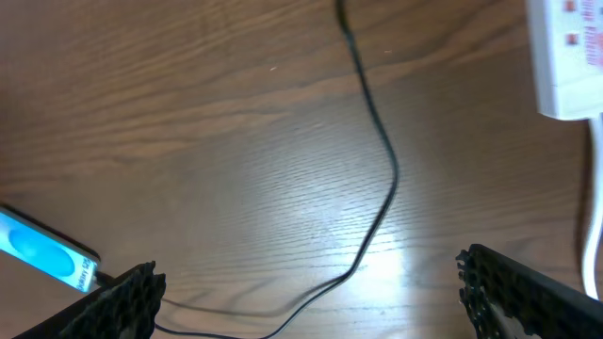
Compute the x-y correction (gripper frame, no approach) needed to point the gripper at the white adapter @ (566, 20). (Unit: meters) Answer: Move the gripper 0.181m right and 0.077m up.
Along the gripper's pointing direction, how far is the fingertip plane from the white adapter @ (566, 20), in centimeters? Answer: Around 15.9cm to go.
